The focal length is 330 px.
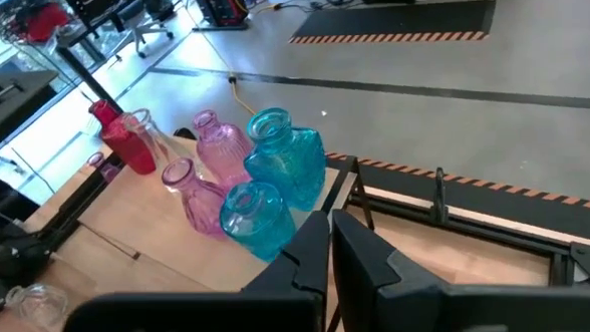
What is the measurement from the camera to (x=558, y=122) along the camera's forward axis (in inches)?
59.20

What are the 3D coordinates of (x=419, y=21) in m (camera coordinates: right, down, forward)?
(0.923, -1.067, 2.391)

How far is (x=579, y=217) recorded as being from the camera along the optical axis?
3.935 ft

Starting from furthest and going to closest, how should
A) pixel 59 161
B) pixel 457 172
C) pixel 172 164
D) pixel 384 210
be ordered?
pixel 59 161
pixel 457 172
pixel 384 210
pixel 172 164

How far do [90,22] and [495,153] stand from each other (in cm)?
240.7

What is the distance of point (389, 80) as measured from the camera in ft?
6.78

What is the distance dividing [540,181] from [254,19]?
113.01 inches

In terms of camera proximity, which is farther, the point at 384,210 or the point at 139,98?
the point at 139,98

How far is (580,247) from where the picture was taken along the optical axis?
1.294 ft

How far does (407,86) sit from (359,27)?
2.898 ft

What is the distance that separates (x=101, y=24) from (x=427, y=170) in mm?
2156

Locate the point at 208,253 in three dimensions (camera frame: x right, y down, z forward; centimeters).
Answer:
(-10.7, 10.8, 40.2)

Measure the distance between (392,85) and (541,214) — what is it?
3.617 ft

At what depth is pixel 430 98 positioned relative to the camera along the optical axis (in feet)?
6.08

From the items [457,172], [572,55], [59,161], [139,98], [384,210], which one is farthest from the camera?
[139,98]

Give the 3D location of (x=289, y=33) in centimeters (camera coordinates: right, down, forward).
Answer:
(-4.7, -117.2, 288.8)

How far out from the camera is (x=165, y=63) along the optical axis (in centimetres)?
328.3

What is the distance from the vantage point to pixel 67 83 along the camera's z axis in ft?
10.68

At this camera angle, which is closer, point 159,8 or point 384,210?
point 384,210

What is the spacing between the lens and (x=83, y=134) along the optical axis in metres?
2.87

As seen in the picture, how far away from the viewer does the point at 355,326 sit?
7.5 centimetres

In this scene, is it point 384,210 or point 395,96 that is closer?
point 384,210

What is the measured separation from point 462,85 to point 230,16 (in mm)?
2379
